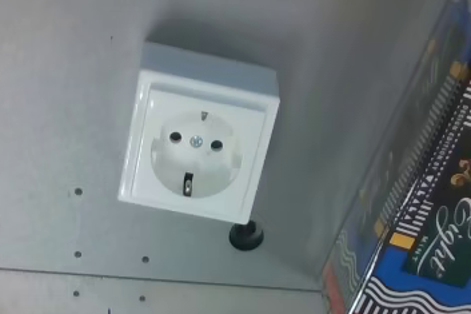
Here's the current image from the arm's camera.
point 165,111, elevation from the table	0.050 m
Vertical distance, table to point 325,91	0.000 m
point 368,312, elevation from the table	0.061 m
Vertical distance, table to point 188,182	0.043 m
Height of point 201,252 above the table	0.000 m
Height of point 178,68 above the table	0.034 m
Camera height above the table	0.382 m
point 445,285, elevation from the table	0.061 m
